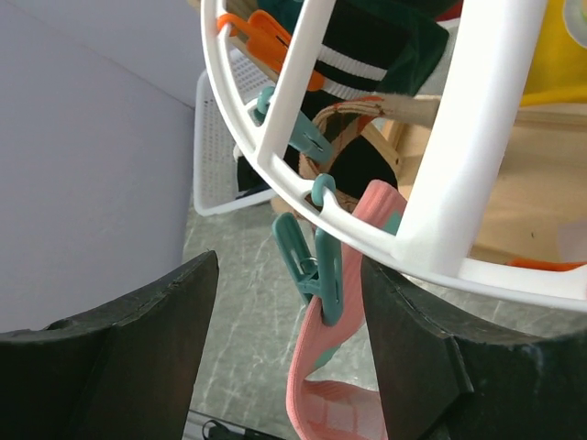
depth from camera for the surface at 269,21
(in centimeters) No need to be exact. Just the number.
20

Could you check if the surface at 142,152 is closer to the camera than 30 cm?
no

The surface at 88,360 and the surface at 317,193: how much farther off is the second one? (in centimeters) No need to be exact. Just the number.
8

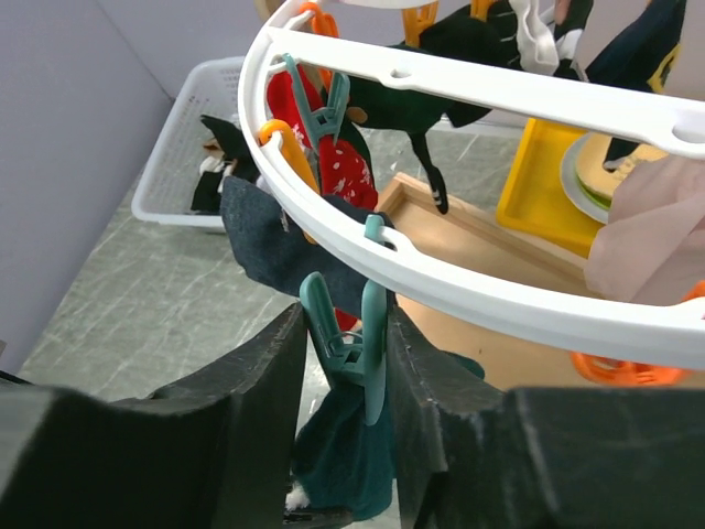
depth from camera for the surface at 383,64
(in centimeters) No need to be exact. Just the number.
17

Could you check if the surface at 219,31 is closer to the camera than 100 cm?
yes

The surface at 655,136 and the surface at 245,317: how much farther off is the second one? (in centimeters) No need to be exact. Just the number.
55

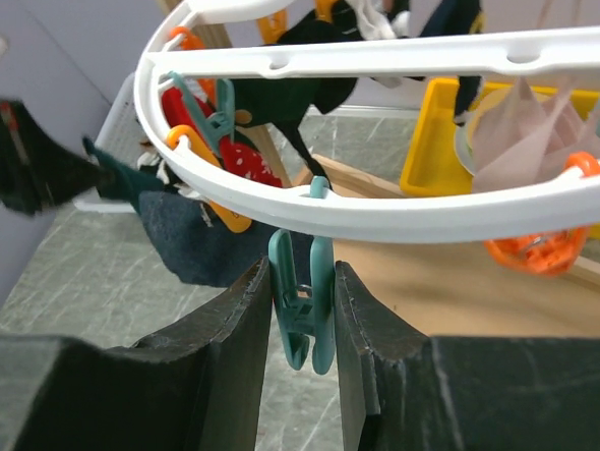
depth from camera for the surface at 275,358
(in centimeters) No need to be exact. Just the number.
59

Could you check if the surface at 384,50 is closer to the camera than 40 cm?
yes

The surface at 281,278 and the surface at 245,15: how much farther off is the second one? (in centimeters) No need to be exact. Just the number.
11

